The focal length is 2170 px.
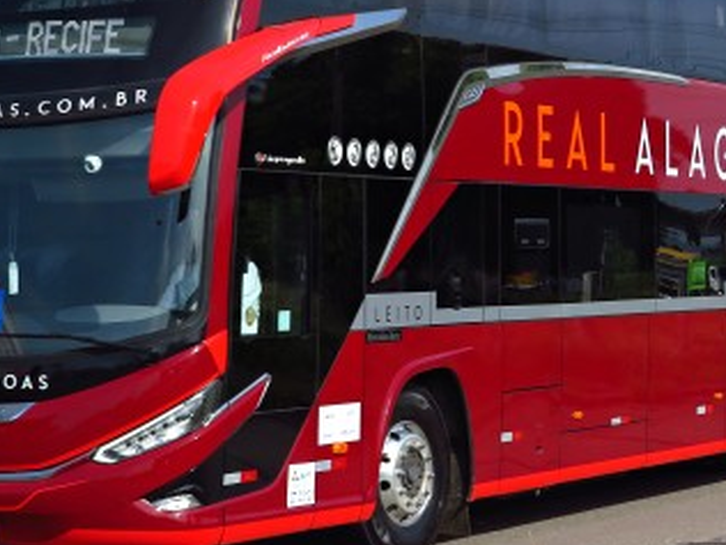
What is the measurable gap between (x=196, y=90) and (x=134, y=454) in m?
2.03

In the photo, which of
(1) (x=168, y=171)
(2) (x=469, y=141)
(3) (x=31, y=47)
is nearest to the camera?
(1) (x=168, y=171)

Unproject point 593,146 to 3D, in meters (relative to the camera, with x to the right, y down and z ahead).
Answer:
(1.63, -0.89, 15.36)

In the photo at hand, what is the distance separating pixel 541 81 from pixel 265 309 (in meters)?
3.51

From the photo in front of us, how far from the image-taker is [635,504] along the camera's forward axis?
16.9 meters

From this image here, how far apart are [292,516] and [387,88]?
263 centimetres

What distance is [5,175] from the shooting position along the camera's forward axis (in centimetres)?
1155

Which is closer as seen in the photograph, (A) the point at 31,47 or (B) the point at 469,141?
(A) the point at 31,47

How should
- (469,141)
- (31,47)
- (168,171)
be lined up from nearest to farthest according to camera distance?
(168,171) < (31,47) < (469,141)

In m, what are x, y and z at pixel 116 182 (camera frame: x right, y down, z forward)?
(-1.29, -0.47, 11.35)

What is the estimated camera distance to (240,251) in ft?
38.3

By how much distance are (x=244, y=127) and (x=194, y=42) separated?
0.55m

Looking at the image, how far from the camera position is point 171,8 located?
37.9 feet

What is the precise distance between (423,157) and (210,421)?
2.68 metres

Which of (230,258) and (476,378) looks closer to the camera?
(230,258)

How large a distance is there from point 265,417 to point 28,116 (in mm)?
2069

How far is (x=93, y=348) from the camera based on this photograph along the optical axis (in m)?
11.3

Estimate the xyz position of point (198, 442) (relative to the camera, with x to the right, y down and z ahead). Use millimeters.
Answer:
(-857, 886, 11328)

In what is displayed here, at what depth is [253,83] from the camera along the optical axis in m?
11.7

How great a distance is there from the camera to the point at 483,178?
13.9 m

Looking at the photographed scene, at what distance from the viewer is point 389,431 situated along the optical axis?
13.1m

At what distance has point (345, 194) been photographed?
12.6 m
